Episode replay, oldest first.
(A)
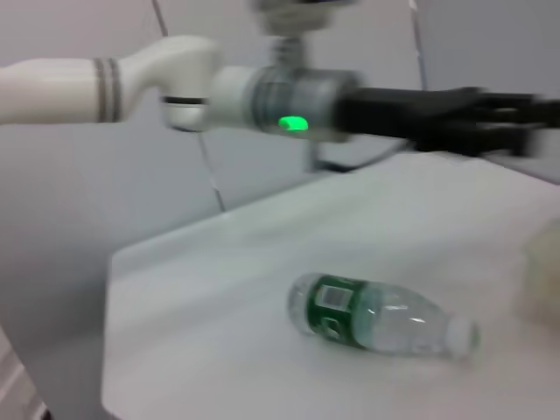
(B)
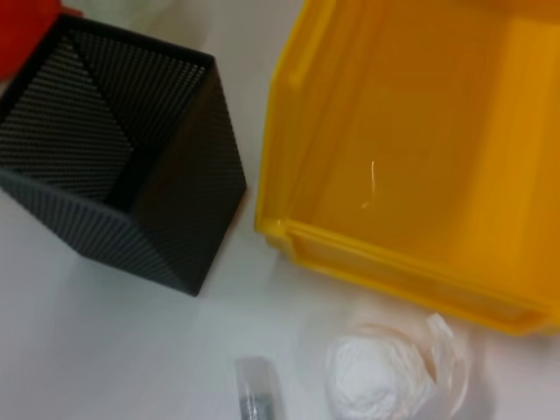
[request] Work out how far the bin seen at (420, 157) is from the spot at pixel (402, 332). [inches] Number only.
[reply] 4.0
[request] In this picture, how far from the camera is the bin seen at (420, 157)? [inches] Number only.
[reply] 12.1
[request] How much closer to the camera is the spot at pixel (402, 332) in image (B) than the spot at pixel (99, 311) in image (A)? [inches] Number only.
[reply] 25.2
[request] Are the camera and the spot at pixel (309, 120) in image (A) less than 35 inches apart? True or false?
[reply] true
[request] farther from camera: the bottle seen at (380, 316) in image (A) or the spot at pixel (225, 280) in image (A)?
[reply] spot at pixel (225, 280) in image (A)
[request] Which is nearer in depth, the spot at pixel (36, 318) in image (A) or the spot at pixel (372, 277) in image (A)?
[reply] spot at pixel (372, 277) in image (A)
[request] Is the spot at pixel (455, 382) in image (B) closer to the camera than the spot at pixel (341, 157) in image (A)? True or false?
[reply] true
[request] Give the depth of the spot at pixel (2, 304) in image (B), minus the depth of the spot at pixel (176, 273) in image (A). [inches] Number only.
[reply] -18.4
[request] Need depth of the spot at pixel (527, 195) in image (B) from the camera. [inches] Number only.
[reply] 11.6
